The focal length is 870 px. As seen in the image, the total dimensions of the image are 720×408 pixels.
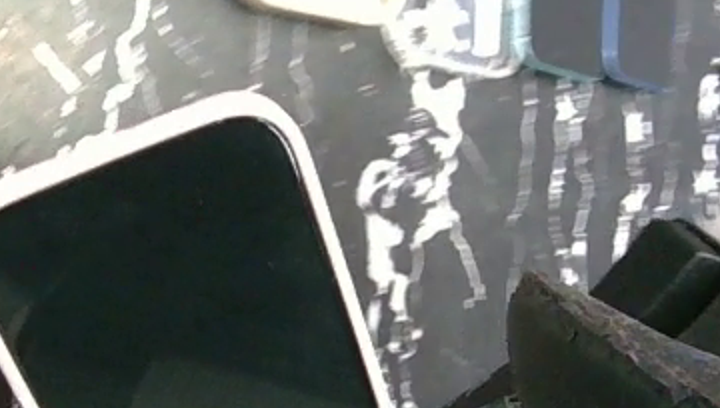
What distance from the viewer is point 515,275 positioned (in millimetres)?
406

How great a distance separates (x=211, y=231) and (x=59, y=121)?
92 mm

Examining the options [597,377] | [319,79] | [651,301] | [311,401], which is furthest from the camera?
[319,79]

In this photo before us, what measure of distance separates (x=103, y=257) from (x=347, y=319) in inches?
2.20

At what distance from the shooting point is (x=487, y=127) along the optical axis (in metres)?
0.386

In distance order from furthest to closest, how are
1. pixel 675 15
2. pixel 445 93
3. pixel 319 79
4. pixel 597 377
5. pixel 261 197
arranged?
pixel 675 15, pixel 445 93, pixel 319 79, pixel 261 197, pixel 597 377

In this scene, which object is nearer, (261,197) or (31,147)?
(261,197)

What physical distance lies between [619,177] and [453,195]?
13.5cm

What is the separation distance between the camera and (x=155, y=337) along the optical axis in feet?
0.603

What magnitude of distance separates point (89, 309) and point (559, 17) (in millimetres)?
299

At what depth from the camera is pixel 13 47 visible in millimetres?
232

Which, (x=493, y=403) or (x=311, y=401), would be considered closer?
(x=311, y=401)

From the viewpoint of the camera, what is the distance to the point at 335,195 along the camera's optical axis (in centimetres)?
32.3

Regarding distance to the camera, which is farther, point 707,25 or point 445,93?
point 707,25

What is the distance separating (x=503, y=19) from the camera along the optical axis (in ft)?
1.271

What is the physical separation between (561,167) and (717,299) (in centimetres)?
21.3

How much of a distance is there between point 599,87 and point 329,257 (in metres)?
0.300

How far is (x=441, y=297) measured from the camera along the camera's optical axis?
369mm

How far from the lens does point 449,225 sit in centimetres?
37.1

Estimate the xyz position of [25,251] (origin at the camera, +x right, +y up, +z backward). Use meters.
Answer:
(-0.067, -0.009, -0.166)

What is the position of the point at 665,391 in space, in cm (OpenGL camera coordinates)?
(3.2, -2.0, -9.7)

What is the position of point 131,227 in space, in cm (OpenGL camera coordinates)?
(-4.7, -0.5, -17.2)

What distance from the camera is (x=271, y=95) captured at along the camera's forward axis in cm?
30.0
